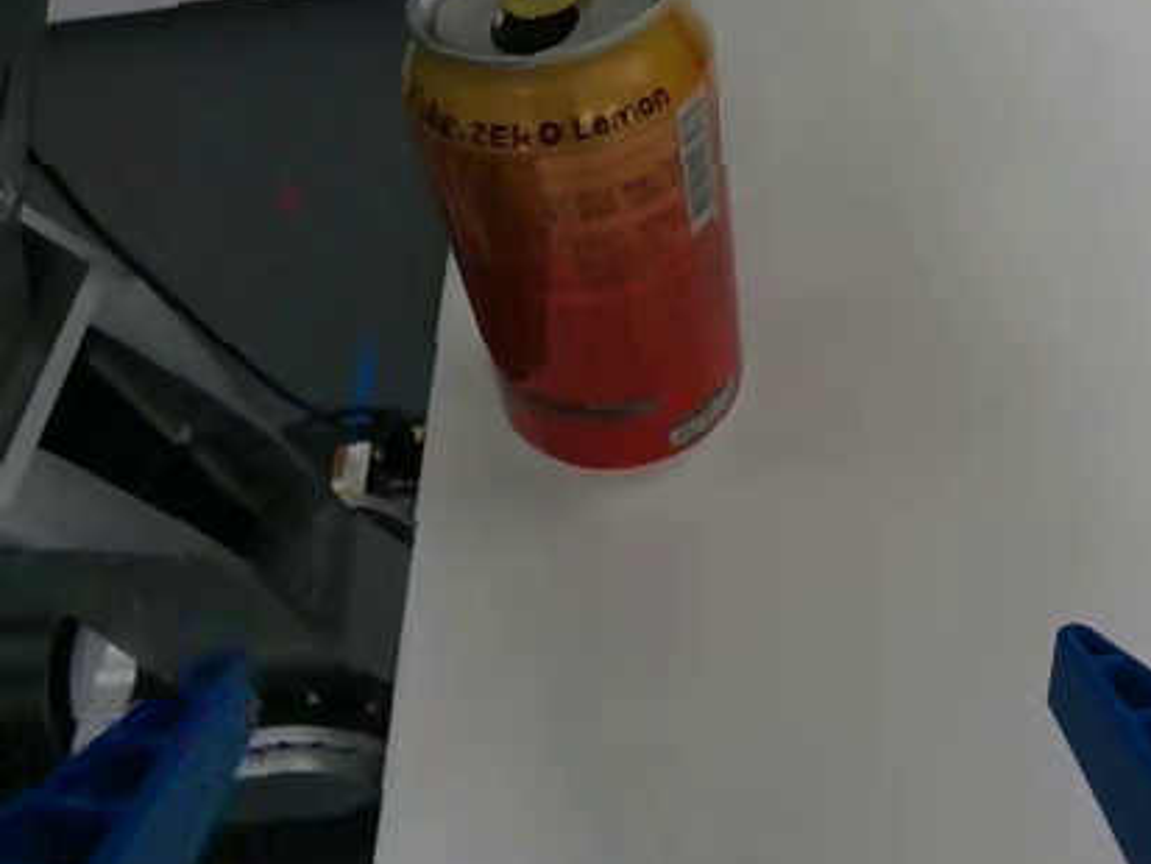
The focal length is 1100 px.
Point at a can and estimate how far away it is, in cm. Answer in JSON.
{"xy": [569, 124], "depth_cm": 20.3}
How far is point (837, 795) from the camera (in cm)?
21.8
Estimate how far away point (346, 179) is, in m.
1.696
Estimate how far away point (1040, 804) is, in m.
0.214
